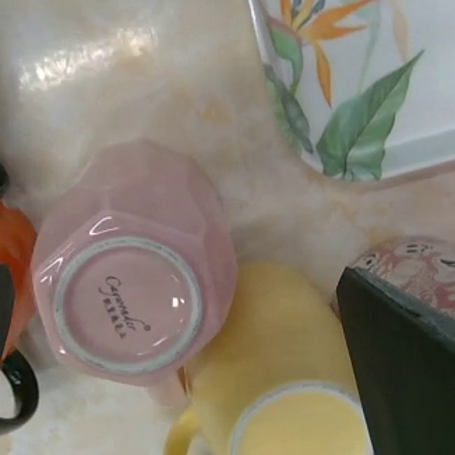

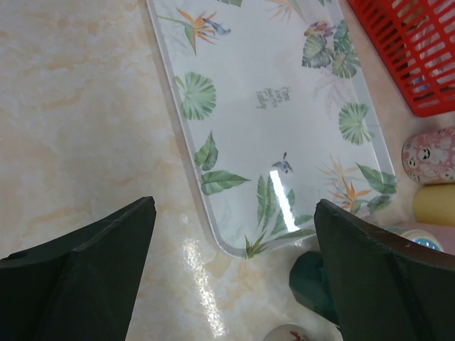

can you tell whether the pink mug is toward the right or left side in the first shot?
left
